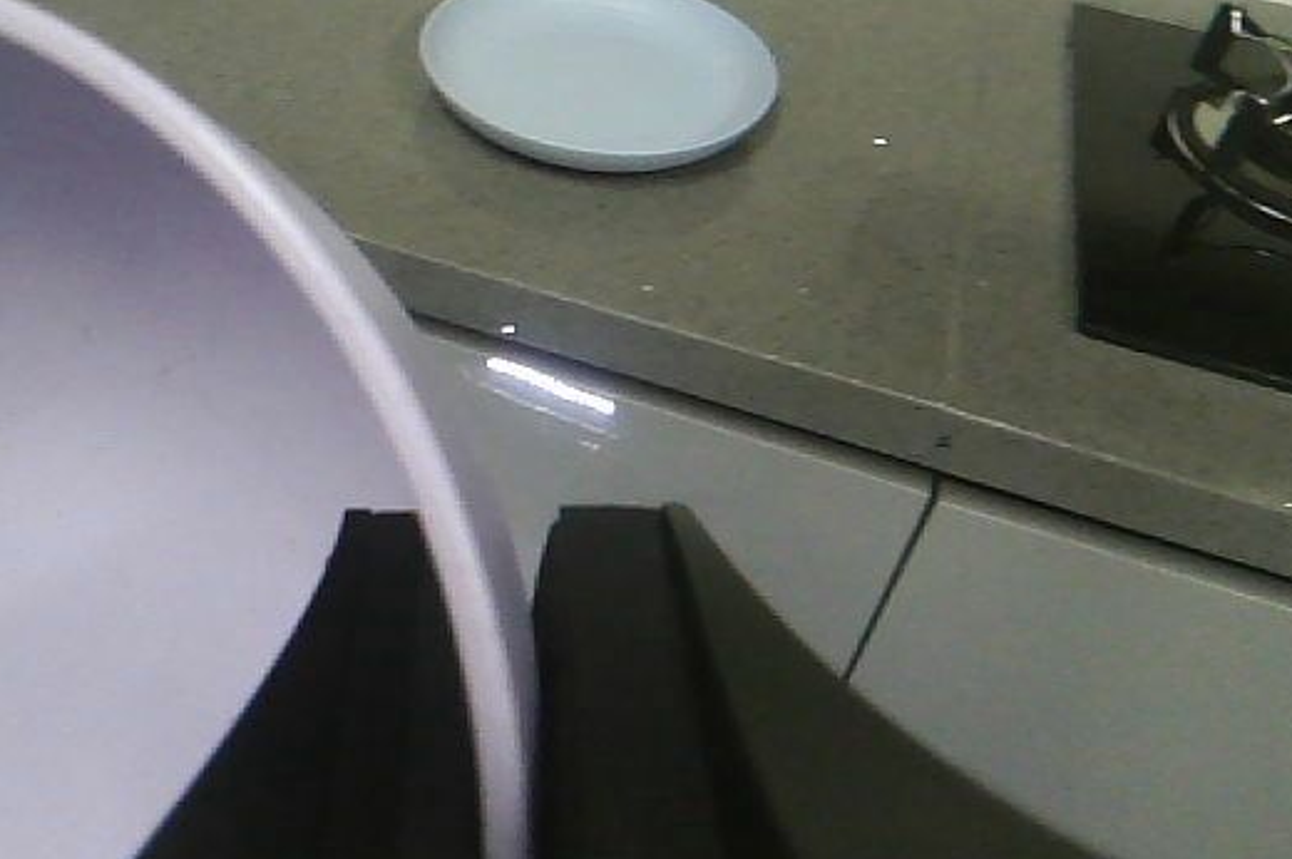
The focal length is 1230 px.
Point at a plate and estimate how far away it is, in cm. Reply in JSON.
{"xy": [577, 68], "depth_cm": 80.3}
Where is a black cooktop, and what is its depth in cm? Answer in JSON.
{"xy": [1191, 279], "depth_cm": 69.5}
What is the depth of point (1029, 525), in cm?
63.2
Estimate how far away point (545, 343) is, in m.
0.65
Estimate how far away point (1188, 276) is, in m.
0.70
